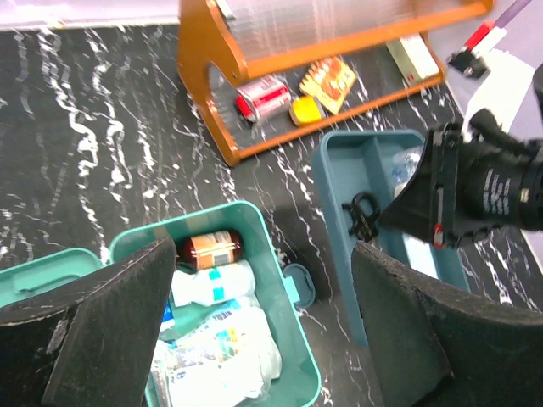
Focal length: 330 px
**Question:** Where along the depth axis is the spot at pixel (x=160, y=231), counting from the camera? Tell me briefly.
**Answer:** The distance from the camera to the spot at pixel (x=160, y=231) is 0.353m.

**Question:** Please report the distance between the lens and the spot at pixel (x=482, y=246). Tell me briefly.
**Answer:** Measured from the camera, the spot at pixel (x=482, y=246) is 0.599m away.

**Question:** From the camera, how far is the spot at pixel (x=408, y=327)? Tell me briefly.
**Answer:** The distance from the camera to the spot at pixel (x=408, y=327) is 0.089m.

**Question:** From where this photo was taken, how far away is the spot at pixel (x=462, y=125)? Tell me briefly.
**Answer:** The z-distance from the camera to the spot at pixel (x=462, y=125) is 0.253m.

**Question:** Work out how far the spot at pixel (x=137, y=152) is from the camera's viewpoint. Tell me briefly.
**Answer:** The estimated depth of the spot at pixel (x=137, y=152) from the camera is 0.469m.

